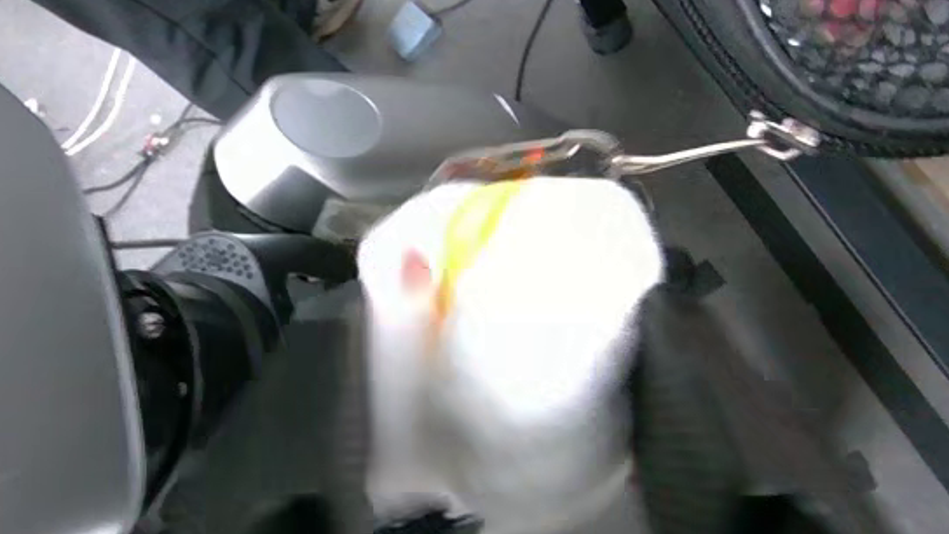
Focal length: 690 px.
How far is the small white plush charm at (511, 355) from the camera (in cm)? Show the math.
Physical size ≈ 4.5 cm
Edges: (511, 182), (511, 527)
Size in the image = 527 - 182 = 345 px
Distance = focal length × physical size / size in the image = 690 × 4.5 / 345 = 9.0 cm
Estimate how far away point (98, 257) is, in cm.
14.3
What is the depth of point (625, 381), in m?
0.08
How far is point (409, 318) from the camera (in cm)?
8.6
